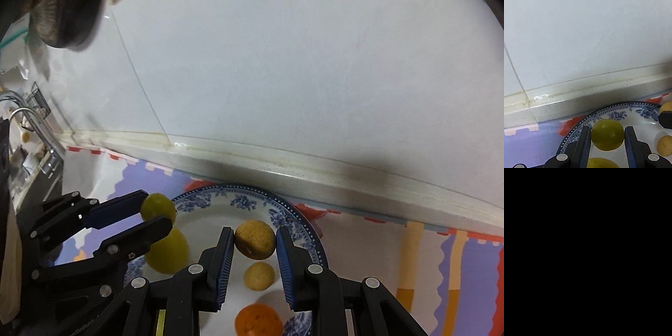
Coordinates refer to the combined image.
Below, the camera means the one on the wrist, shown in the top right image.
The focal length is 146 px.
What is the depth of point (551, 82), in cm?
18.2
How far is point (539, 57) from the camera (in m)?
0.151
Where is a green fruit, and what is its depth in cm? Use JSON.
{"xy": [607, 134], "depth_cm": 11.5}
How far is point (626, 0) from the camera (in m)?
0.135
